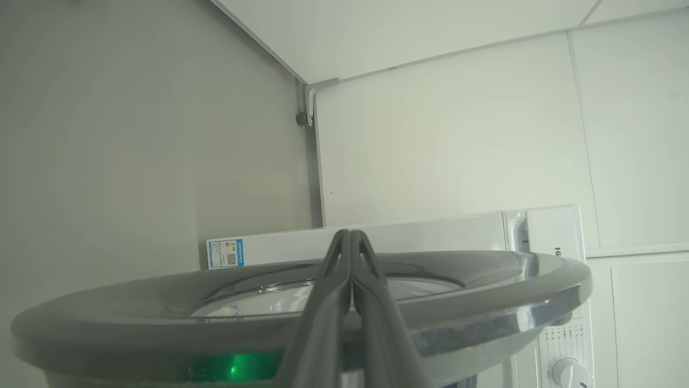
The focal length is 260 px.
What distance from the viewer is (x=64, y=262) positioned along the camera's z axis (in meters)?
0.43

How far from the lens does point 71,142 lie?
47.5 cm

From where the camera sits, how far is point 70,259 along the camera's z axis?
0.43 meters

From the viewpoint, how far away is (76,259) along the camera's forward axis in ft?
1.45

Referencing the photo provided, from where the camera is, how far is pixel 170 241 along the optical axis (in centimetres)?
62.7

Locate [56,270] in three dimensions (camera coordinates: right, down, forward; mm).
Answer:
(-482, 104, 411)

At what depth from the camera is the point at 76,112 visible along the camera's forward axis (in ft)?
1.61

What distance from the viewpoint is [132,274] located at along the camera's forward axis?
525 millimetres

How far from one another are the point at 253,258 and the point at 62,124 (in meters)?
0.45

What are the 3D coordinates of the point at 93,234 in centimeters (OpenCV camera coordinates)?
(-47.8, 5.0, 47.9)

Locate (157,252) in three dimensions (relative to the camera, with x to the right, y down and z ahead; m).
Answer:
(-0.429, 0.102, 0.589)

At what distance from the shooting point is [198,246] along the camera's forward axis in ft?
2.27

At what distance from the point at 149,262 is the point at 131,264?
3.9 cm

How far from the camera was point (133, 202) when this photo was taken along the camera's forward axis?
1.853 feet
